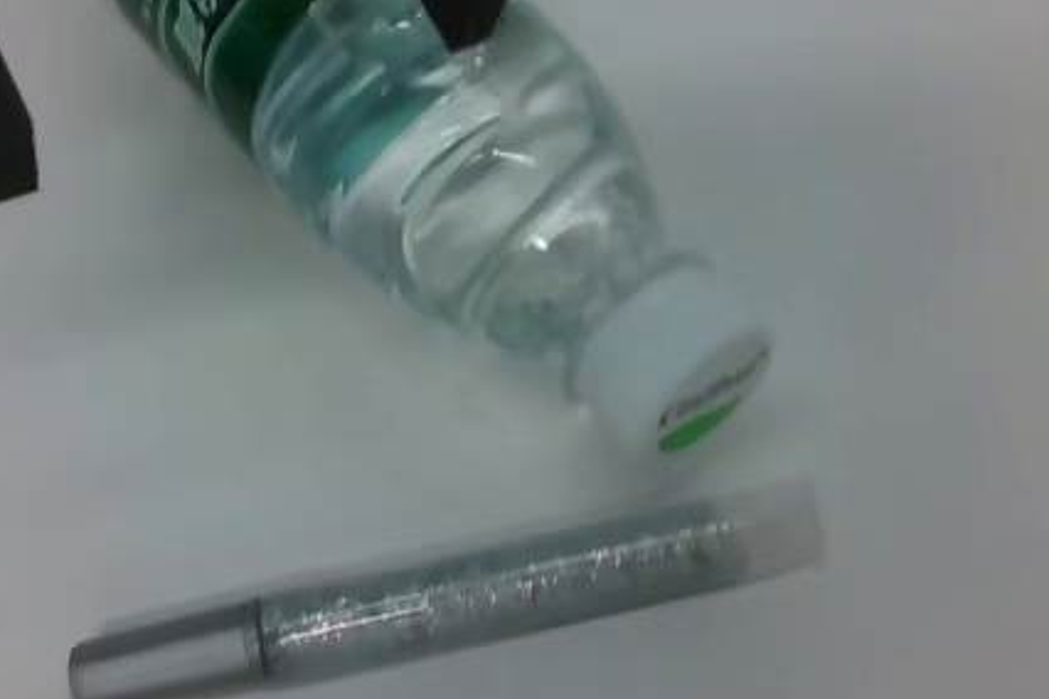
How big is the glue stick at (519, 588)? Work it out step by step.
Actual size ~ 13.1 cm
Edges: (70, 680), (818, 528)
Apparent size = sqrt((818 - 70)**2 + (680 - 528)**2) = 763 px
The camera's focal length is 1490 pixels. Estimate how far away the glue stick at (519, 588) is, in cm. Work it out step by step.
Depth = focal length * actual size / apparent size = 1490 * 13.1 / 763 = 25.6 cm
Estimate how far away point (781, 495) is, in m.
0.270
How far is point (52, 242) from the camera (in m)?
0.315
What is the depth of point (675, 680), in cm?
25.2
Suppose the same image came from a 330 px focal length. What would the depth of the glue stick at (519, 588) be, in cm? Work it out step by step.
Depth = focal length * actual size / apparent size = 330 * 13.1 / 763 = 5.7 cm
